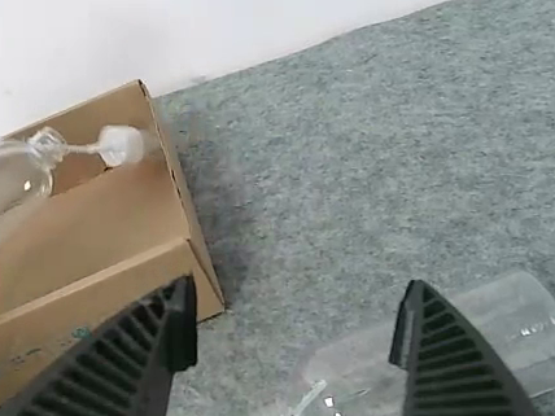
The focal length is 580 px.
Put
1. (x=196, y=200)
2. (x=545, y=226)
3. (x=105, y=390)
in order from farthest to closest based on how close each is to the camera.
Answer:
(x=196, y=200) → (x=545, y=226) → (x=105, y=390)

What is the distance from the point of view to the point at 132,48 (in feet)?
1.589

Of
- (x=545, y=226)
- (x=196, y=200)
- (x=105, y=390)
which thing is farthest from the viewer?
(x=196, y=200)

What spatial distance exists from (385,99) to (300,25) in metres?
0.166

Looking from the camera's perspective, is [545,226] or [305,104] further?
[305,104]

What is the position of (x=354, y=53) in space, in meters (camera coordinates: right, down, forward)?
(0.055, -0.110, 0.417)

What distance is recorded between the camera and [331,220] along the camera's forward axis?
295 mm

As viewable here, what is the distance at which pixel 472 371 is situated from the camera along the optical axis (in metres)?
0.099

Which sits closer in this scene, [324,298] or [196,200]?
[324,298]

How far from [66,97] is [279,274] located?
31.4cm

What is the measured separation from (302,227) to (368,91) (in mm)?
118

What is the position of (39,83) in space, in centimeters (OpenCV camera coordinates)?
(-20.5, -10.7, 48.9)

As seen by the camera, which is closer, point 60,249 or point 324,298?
point 324,298

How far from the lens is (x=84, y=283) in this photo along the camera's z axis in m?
0.247

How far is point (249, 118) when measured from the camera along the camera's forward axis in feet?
1.255

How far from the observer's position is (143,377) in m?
0.100

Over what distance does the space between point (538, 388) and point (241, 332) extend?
0.119 metres

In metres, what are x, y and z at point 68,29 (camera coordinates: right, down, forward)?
(-0.171, -0.146, 0.465)

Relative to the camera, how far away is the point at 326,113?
36.3cm

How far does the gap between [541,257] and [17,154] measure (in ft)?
0.846

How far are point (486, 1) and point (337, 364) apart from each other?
0.299 metres

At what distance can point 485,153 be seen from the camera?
0.303 m

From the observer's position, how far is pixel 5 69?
477 mm
